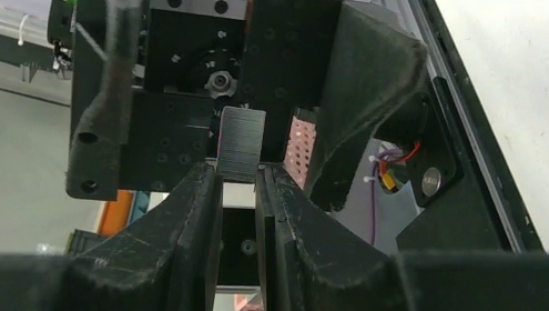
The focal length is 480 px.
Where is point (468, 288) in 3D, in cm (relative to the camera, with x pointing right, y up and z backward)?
(1.3, -0.9, -3.4)

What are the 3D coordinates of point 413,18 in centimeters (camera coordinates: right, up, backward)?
(18.4, 18.2, -63.5)

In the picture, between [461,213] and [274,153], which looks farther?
[461,213]

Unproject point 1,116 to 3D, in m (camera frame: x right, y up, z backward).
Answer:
(-1.966, 0.281, -3.338)

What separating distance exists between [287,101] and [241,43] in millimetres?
34

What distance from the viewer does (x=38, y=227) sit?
10.021 feet

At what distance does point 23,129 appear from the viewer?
3356mm

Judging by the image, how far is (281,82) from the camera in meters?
0.22

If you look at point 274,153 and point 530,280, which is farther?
point 274,153

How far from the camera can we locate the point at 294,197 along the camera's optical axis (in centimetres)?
11.1

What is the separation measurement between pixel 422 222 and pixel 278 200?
0.45 meters

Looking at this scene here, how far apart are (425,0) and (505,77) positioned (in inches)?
8.56

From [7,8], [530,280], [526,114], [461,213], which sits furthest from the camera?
[7,8]

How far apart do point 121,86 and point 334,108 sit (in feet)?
0.30

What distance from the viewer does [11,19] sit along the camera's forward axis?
2.499 ft

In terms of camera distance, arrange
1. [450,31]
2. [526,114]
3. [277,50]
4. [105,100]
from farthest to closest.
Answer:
[450,31] > [526,114] > [277,50] > [105,100]

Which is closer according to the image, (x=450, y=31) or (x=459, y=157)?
(x=459, y=157)

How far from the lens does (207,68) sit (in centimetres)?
21.8

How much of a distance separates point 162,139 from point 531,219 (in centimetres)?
31.5

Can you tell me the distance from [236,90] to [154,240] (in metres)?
0.14

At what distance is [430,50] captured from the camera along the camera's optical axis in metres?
0.58

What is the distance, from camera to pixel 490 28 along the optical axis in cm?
49.1

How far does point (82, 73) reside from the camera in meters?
0.19
